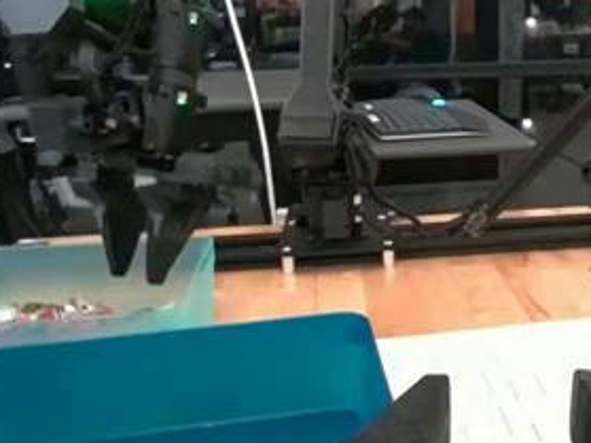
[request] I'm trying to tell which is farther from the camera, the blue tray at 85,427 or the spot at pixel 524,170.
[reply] the spot at pixel 524,170
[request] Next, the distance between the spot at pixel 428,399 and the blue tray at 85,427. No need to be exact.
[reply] approx. 17 in
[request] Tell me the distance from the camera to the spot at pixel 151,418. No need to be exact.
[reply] approx. 18 in
